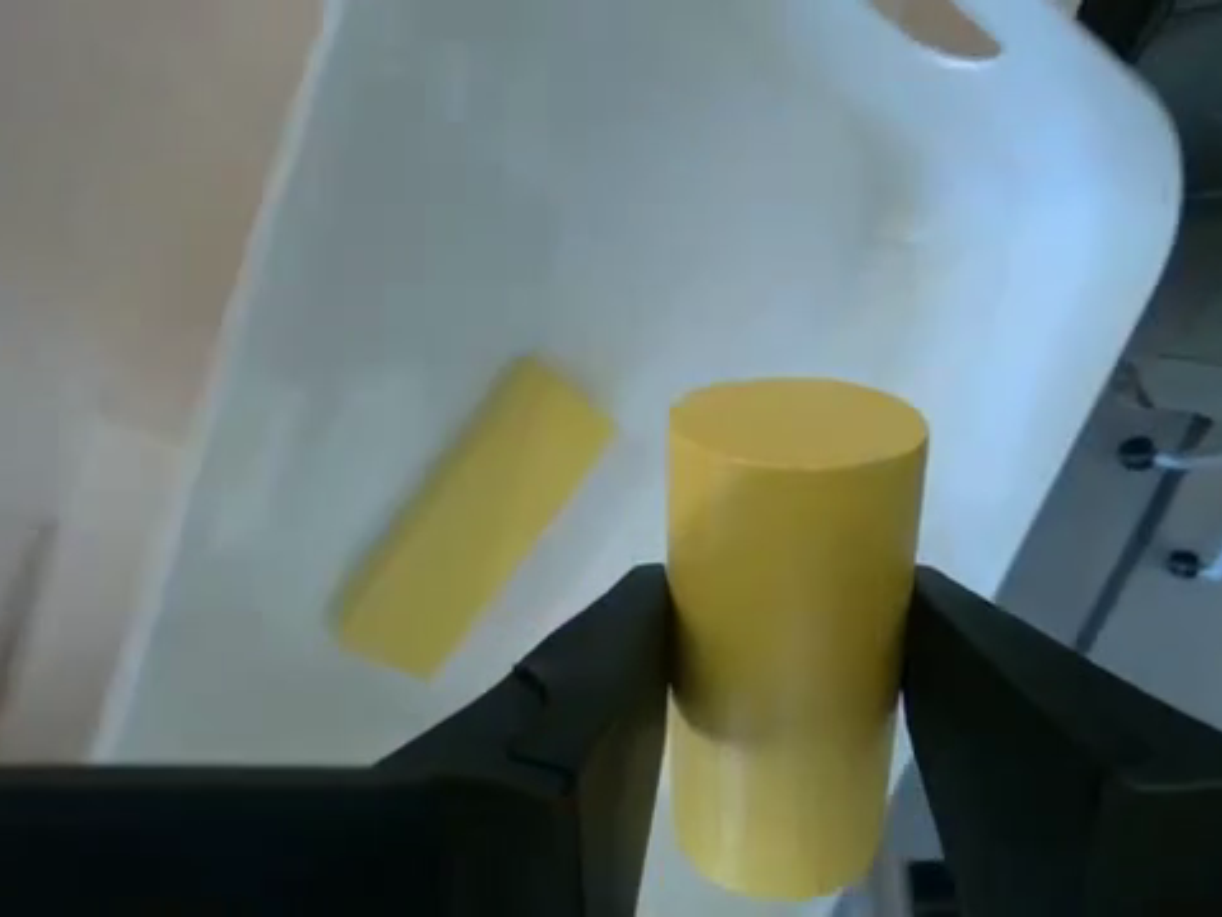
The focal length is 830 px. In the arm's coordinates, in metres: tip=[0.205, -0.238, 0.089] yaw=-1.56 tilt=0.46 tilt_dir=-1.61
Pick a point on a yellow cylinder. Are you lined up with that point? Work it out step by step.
Yellow cylinder: at (787, 612)
Going straight down, the gripper lands at: (792, 610)
Gap right in the picture ~ -0.011 m
Gap up in the picture ~ 0.011 m
Picture right, in the arm's axes = (cos(yaw), sin(yaw)) = (cos(-1.56), sin(-1.56)) = (0.011, -1.000)
Picture up, in the arm's axes = (-sin(yaw), cos(yaw)) = (1.000, 0.011)
Move = gap right * picture right + gap up * picture up = -0.011 * (0.011, -1.000) + 0.011 * (1.000, 0.011) = (0.011, 0.011) m
Target = tip + move = (0.205, -0.238) + (0.011, 0.011) = (0.216, -0.227) m
Distance to move = sqrt(0.011**2 + 0.011**2) = 0.016 m
Lined up (within 0.02 m)? 0.016 < 0.02, so yes
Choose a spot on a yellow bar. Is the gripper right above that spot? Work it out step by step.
Yellow bar: at (469, 546)
Going straight down, the gripper lands at: (792, 610)
Gap right in the picture ~ -0.026 m
Gap up in the picture ~ -0.033 m, after correcting for the viewing angle (in raw pixels, the point is above the landing spot)
Picture right, in the arm's axes = (cos(yaw), sin(yaw)) = (cos(-1.56), sin(-1.56)) = (0.011, -1.000)
Picture up, in the arm's axes = (-sin(yaw), cos(yaw)) = (1.000, 0.011)
Move = gap right * picture right + gap up * picture up = -0.026 * (0.011, -1.000) + (-0.033) * (1.000, 0.011) = (-0.033, 0.026) m
Target = tip + move = (0.205, -0.238) + (-0.033, 0.026) = (0.172, -0.212) m
Distance to move = sqrt((-0.033)**2 + 0.026**2) = 0.042 m
Lined up (within 0.02 m)? 0.042 >= 0.02, so no
